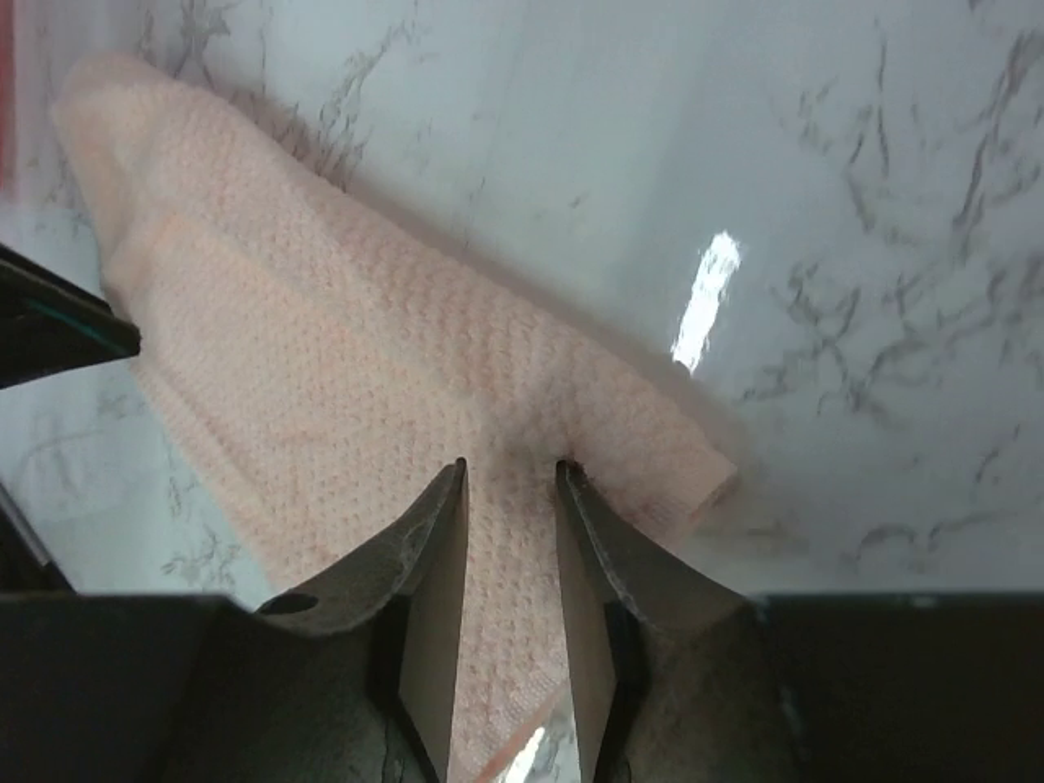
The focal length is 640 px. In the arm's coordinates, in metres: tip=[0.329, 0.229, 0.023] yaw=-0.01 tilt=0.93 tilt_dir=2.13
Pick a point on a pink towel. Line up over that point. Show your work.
Pink towel: at (323, 359)
Spot straight below the gripper: (521, 478)
Error right in the picture ≈ -0.072 m
Error up in the picture ≈ 0.025 m
Picture right, in the arm's axes = (cos(yaw), sin(yaw)) = (cos(-0.01), sin(-0.01)) = (1.000, -0.010)
Picture up, in the arm's axes = (-sin(yaw), cos(yaw)) = (0.010, 1.000)
Move = error right * picture right + error up * picture up = -0.072 * (1.000, -0.010) + 0.025 * (0.010, 1.000) = (-0.072, 0.026) m
Goal = tip + move = (0.329, 0.229) + (-0.072, 0.026) = (0.257, 0.255) m
Distance to move = sqrt((-0.072)^2 + 0.026^2) = 0.077 m
Lined up before moving (within 0.02 m)? 0.077 >= 0.02, so no
